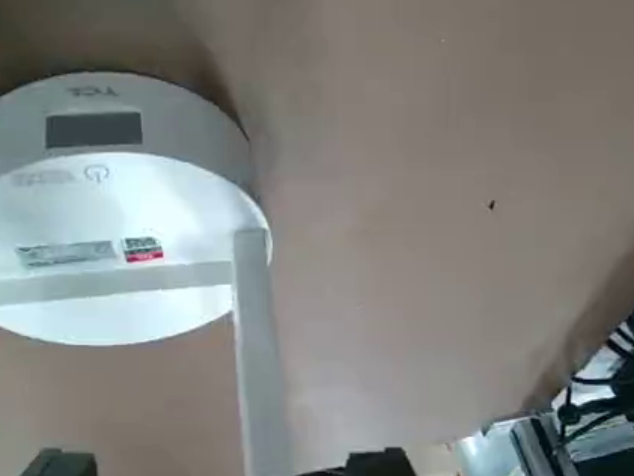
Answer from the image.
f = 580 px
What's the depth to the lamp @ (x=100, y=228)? about 191 mm
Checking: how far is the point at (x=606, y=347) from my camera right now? about 510 mm
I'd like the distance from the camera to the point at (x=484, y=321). about 410 mm
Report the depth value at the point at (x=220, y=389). about 406 mm
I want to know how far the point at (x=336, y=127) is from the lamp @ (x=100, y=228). about 97 mm
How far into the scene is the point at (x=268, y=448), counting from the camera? about 159 mm
